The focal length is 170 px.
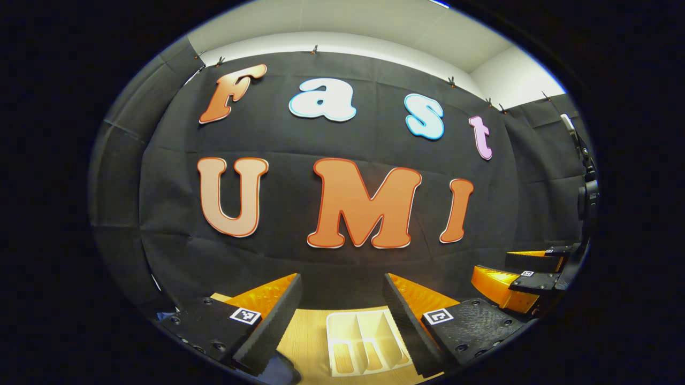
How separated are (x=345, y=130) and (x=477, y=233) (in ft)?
2.43

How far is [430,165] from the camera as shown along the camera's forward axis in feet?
1.81

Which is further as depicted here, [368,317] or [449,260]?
[449,260]

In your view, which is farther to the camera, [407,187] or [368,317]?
[407,187]

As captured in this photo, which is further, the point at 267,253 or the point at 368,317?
the point at 267,253

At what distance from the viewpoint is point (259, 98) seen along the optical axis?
481 millimetres

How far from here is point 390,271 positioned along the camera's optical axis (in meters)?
0.58

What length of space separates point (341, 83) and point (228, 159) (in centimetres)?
51.4

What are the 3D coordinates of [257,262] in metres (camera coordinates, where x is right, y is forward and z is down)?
(-0.306, 0.528, 0.275)

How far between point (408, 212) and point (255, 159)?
550 millimetres

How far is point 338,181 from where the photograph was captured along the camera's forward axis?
0.53 m

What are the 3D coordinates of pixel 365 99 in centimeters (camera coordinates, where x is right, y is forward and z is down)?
(8.9, 52.7, -39.6)

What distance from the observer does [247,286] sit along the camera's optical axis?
530 mm

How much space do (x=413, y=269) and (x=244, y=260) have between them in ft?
2.17

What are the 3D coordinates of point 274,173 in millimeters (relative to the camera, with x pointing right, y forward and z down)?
(-209, 505, -80)

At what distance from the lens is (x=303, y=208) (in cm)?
52.6

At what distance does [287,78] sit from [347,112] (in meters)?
0.30

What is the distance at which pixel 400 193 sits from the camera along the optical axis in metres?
0.55

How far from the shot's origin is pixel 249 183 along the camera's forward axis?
0.49 metres

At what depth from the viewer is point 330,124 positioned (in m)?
0.52

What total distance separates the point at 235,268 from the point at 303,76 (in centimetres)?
88.7
